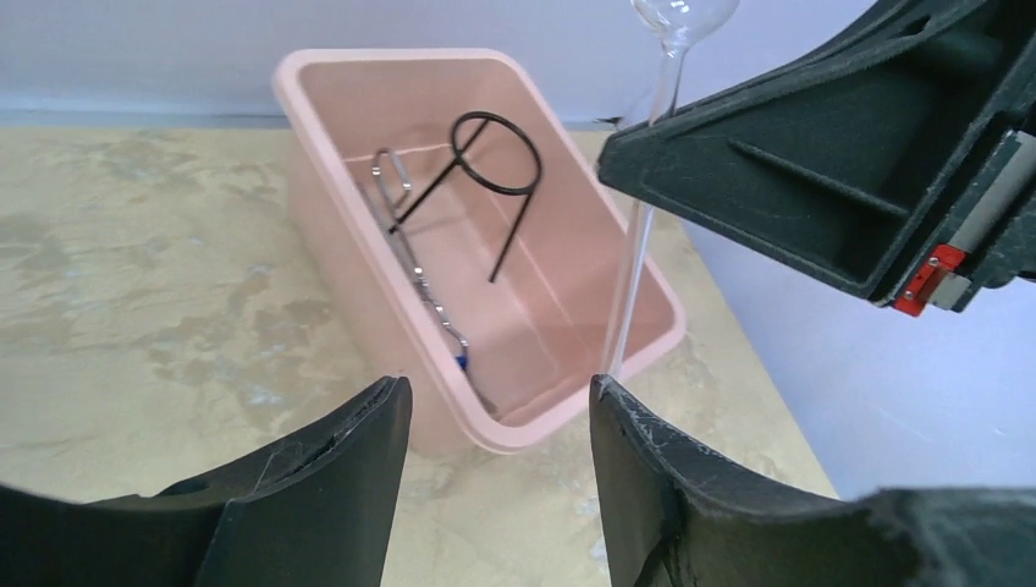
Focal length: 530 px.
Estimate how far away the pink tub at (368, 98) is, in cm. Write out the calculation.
Real span ≈ 28.6 cm
Edge pixels: (366, 50), (566, 422)
Span in pixels = √((566 - 366)² + (422 - 50)²) = 422 px
Depth = focal length × real span / span in pixels = 530 × 28.6 / 422 = 35.9 cm
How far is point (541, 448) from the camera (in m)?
0.462
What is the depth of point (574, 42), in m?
0.588
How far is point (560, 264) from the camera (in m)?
0.479
